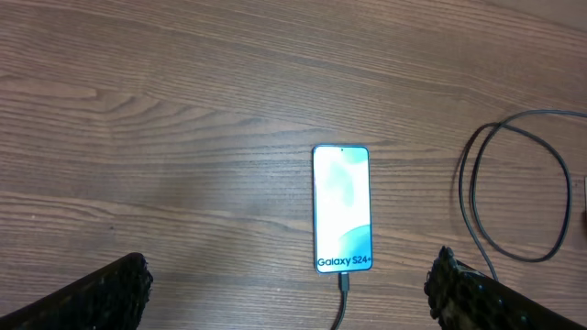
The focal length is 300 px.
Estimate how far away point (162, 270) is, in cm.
32.8
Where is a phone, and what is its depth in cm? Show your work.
Pixel: (343, 235)
Opposite edges: (341, 145), (343, 271)
Apparent size = √((343 − 341)² + (271 − 145)²) = 126 px
Physical size ≈ 15.6 cm
Depth = focal length × physical size / apparent size = 300 × 15.6 / 126 = 37.1 cm
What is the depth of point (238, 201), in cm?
35.5
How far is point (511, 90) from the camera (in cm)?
46.9
